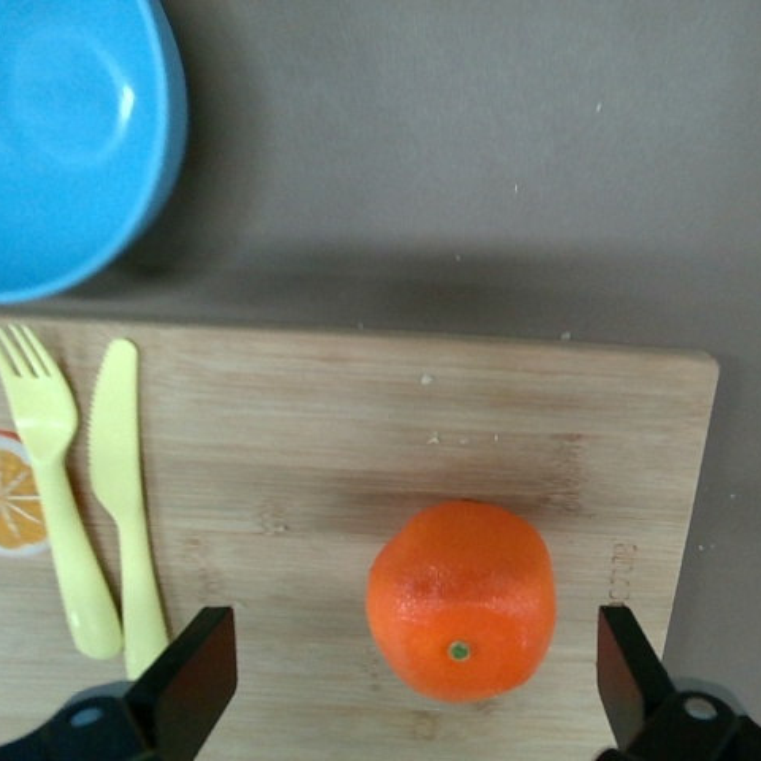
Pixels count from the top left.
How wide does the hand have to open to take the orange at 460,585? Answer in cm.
6.9
